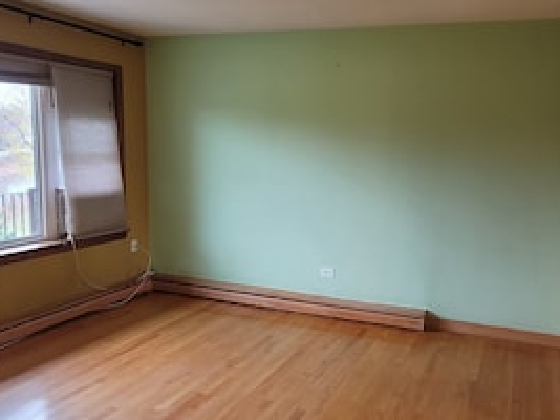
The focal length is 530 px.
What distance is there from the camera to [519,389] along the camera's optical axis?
309cm

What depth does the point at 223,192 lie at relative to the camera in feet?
16.0

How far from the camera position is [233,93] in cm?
467

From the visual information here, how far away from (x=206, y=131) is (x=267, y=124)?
62cm

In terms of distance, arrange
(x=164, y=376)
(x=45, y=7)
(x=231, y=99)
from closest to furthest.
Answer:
(x=164, y=376)
(x=45, y=7)
(x=231, y=99)

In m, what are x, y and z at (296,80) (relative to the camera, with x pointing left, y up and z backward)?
(-0.15, 1.05, -4.38)

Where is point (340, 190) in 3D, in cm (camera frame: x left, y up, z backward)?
(-51, 16, -433)

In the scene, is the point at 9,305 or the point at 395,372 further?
the point at 9,305

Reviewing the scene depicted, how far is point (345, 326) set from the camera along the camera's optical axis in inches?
167

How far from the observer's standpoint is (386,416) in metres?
2.81

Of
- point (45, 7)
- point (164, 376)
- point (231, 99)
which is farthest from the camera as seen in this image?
point (231, 99)

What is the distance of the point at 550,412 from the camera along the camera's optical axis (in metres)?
2.82

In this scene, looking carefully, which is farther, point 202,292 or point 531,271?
point 202,292

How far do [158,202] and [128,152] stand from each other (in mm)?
550

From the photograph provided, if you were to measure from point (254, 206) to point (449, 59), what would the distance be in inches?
79.3

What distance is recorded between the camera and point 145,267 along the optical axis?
5.23 metres

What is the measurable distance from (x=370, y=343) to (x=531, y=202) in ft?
5.06

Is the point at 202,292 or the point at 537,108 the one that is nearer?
the point at 537,108

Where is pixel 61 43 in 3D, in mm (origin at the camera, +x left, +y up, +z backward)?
(1615, 1248, -4183)

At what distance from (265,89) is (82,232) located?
6.21 feet

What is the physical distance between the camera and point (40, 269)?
4201 mm

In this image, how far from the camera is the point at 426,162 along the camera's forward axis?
400cm

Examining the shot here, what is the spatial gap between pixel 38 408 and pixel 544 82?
12.1 feet
